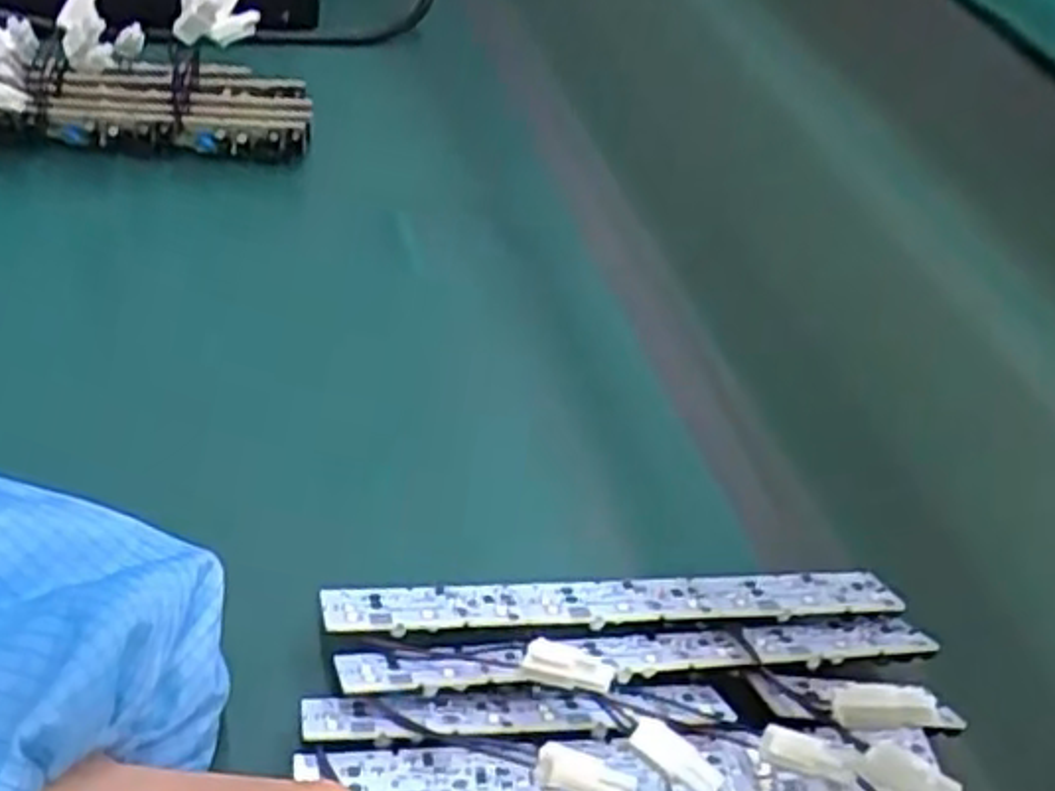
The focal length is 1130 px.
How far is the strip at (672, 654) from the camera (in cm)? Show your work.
Opposite edges: (336, 677), (932, 639)
Real size ≈ 18.7 cm
Apparent size = √((932 - 336)² + (677 - 639)²) = 597 px
Distance from the camera = focal length × real size / apparent size = 1130 × 18.7 / 597 = 35.4 cm
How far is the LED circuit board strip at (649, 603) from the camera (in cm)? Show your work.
Opposite edges: (321, 614), (896, 591)
Real size ≈ 18.9 cm
Apparent size = √((896 - 321)² + (614 - 591)²) = 575 px
Distance from the camera = focal length × real size / apparent size = 1130 × 18.9 / 575 = 37.1 cm
